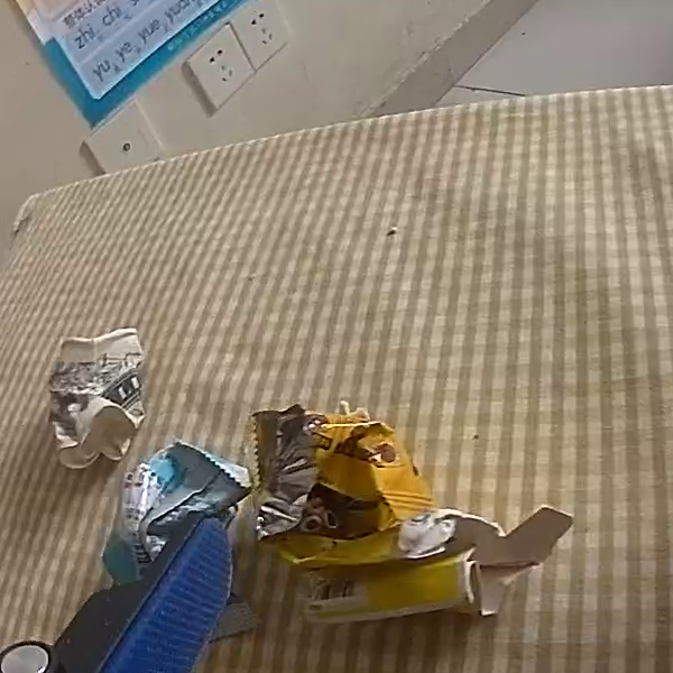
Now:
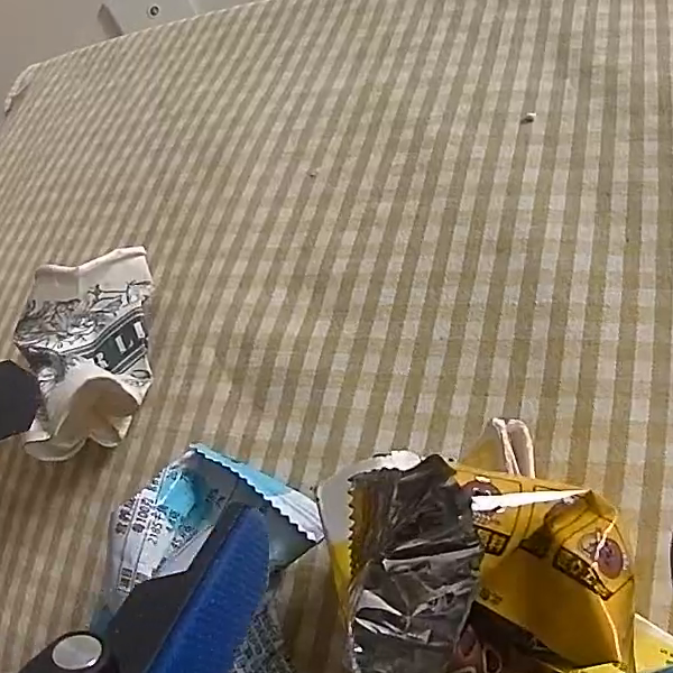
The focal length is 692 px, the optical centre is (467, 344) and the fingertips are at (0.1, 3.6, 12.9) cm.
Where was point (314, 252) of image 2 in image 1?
[251, 328]
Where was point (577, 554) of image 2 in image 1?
[367, 450]
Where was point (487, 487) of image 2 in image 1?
[322, 419]
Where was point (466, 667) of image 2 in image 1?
[317, 522]
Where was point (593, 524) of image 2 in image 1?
[380, 438]
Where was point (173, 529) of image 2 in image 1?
[159, 489]
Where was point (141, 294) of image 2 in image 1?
[135, 361]
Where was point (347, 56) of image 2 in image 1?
[274, 193]
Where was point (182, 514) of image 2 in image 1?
[165, 480]
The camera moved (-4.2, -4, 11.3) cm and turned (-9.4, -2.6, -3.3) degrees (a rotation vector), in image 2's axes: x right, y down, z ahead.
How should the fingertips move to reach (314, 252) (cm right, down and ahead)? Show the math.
Match in image 1: (251, 328)
Lens distortion: small
Without the rotation = (251, 328) rotated by (9.4, 2.6, 3.3) degrees = (286, 202)
Shift in y = 202 - 252 = -50 px
Pixels from centre = 202 - 344 = -142 px
Depth = (focal length * move down - pixels from centre * move ahead) / shift = (692 * (-4) - (-142) * 11.3) / (-50) = (-2768 - (-1604.6)) / (-50) = -1163.4 / (-50) = 23.3 cm
Right of the camera: about -5.3 cm
Down from the camera: about -3.2 cm
From the fingertips = (right, down, depth) - fingertips = (-5.3, -3.2, 23.3) - (0.1, 3.6, 12.9) = (-5.4, -6.8, 10.4) cm
Between the fingers? no
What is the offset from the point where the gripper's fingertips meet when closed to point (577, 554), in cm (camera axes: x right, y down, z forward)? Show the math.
Match in image 1: (367, 450)
Lens distortion: small
Without the rotation = (367, 450) rotated by (9.4, 2.6, 3.3) degrees = (397, 331)
Shift in y = 331 - 554 = -223 px
Pixels from centre = 331 - 344 = -13 px
Depth = (focal length * move down - pixels from centre * move ahead) / shift = (692 * (-4) - (-13) * 11.3) / (-223) = (-2768 - (-146.9)) / (-223) = -2621.1 / (-223) = 11.8 cm
Right of the camera: about 1.9 cm
Down from the camera: about 3.7 cm
From the fingertips = (right, down, depth) - fingertips = (1.9, 3.7, 11.8) - (0.1, 3.6, 12.9) = (1.8, 0.1, -1.1) cm
Between the fingers? yes
